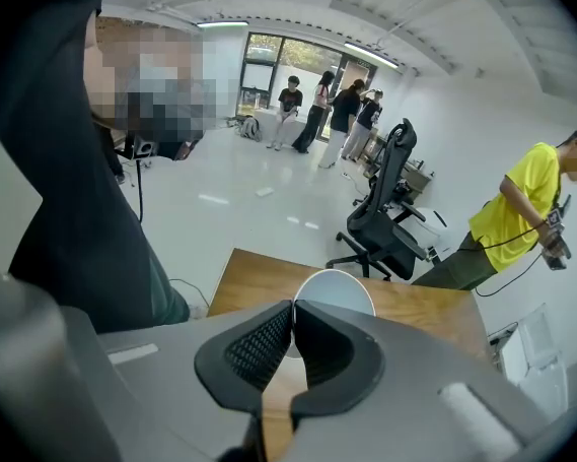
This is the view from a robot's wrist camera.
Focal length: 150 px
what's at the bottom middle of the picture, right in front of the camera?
it's a pair of dark gripper jaws.
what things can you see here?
gripper, white round object, wooden table, office chair, people, backpack, windows, ceiling lights
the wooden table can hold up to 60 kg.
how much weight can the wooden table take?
it can take up to 60 kg.
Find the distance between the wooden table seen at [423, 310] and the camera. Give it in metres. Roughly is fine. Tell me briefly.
0.3 metres.
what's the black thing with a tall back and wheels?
it's an office chair.
